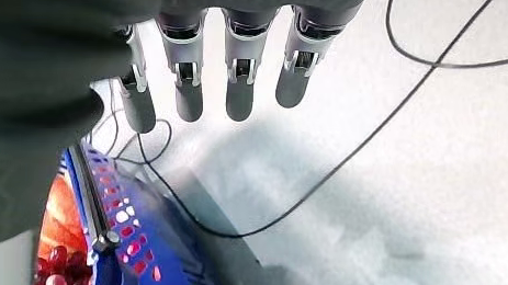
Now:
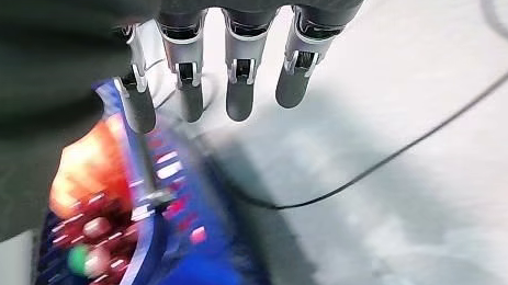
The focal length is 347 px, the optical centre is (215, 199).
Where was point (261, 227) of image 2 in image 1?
[226, 258]
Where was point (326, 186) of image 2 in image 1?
[279, 209]
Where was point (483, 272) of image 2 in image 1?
[428, 269]
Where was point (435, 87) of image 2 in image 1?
[359, 108]
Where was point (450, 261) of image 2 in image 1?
[397, 264]
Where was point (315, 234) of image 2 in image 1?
[275, 256]
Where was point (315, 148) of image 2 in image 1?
[264, 176]
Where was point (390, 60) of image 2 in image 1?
[318, 89]
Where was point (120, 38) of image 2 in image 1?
on the gripper
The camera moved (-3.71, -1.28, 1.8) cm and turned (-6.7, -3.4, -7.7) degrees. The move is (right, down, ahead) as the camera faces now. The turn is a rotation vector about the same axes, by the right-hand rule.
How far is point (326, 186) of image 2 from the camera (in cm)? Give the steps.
In image 1: (279, 209)
Lens distortion: small
With the camera's turn undone = (279, 209) rotated by (6.7, 3.4, 7.7) degrees = (301, 178)
Parallax in x = 301 − 326 = -25 px
Pixels from centre = 301 − 215 = 86 px
Depth = (focal length × move right − pixels from centre × move ahead) / parallax = (347 × (-3.71) − 86 × 1.8) / (-25) = (-1287.37 − 154.8) / (-25) = -1442.17 / (-25) = 57.7 cm
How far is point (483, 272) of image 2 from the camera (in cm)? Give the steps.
In image 1: (428, 269)
Lens distortion: small
With the camera's turn undone = (428, 269) rotated by (6.7, 3.4, 7.7) degrees = (443, 259)
Parallax in x = 443 − 483 = -40 px
Pixels from centre = 443 − 215 = 228 px
Depth = (focal length × move right − pixels from centre × move ahead) / parallax = (347 × (-3.71) − 228 × 1.8) / (-40) = (-1287.37 − 410.4) / (-40) = -1697.77 / (-40) = 42.4 cm
